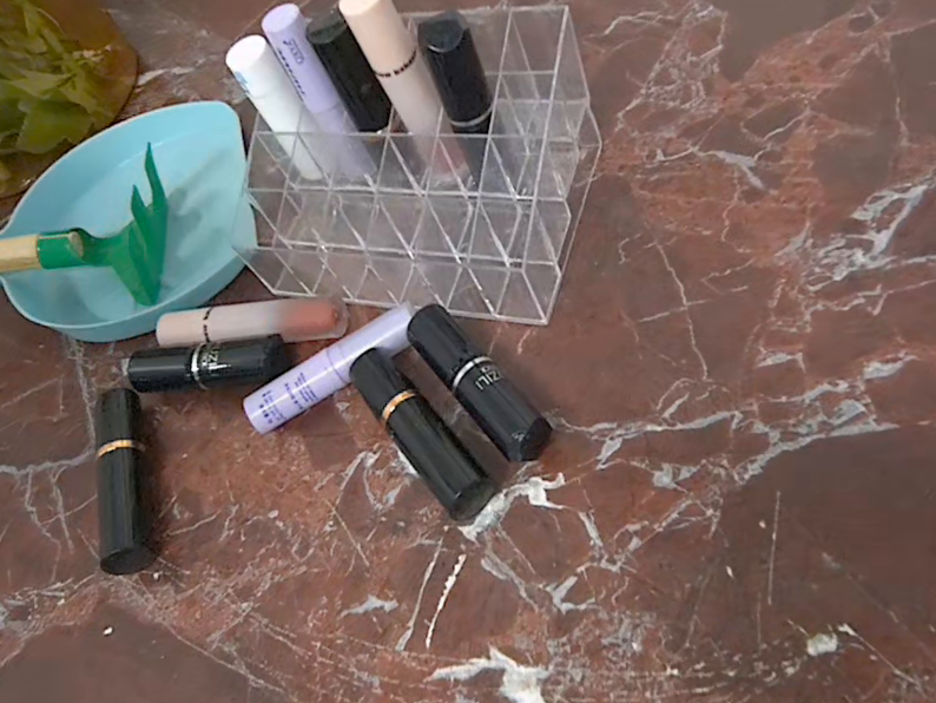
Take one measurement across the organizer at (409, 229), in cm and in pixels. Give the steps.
Actual span ≈ 15.7 cm
Opposite edges: (255, 132), (593, 170)
Apparent span = √((593 − 255)² + (170 − 132)²) = 340 px
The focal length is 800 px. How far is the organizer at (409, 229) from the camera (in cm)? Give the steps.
Depth = focal length × actual span / apparent span = 800 × 15.7 / 340 = 36.9 cm
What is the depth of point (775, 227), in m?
0.326
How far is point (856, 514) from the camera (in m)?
0.260
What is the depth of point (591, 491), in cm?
29.1
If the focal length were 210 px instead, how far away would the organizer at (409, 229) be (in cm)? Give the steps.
Depth = focal length × actual span / apparent span = 210 × 15.7 / 340 = 9.7 cm
